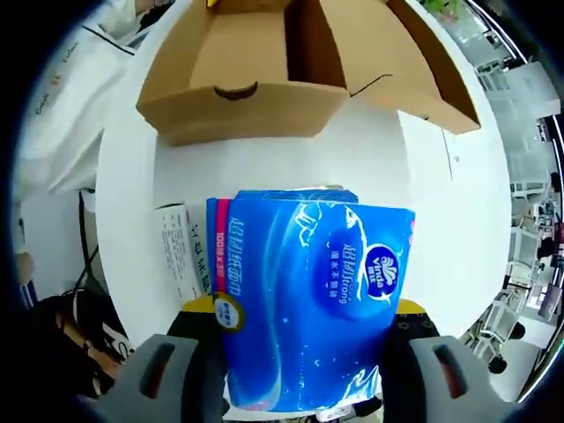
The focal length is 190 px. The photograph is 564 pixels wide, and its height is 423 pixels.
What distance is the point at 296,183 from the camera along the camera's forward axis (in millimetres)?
192

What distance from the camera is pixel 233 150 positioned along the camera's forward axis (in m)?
0.178

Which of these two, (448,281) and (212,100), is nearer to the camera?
(212,100)

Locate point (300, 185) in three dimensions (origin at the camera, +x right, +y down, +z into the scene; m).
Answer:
(0.004, -0.031, 0.193)

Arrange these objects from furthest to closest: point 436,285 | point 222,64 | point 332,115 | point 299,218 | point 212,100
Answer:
1. point 436,285
2. point 222,64
3. point 332,115
4. point 212,100
5. point 299,218

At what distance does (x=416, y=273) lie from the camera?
22.9 centimetres

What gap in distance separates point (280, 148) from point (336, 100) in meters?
0.090

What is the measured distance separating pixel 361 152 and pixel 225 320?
215 mm

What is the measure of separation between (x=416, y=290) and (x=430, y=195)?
150mm

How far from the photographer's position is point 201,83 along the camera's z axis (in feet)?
0.529

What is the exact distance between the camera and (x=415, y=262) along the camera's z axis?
0.745 ft

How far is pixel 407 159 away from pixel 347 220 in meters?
0.225

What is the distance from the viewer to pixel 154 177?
16.0 centimetres

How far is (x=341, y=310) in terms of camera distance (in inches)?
2.38

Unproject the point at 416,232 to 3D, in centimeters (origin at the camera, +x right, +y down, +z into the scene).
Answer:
(17.1, 2.5, 22.6)

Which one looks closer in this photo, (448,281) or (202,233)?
(202,233)

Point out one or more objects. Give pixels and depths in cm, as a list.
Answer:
- white printed carton [176, 251]: 11.2 cm
- pack [308, 300]: 5.9 cm
- table [264, 163]: 18.5 cm
- box [256, 62]: 17.4 cm

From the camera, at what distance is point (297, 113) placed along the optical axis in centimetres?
13.0
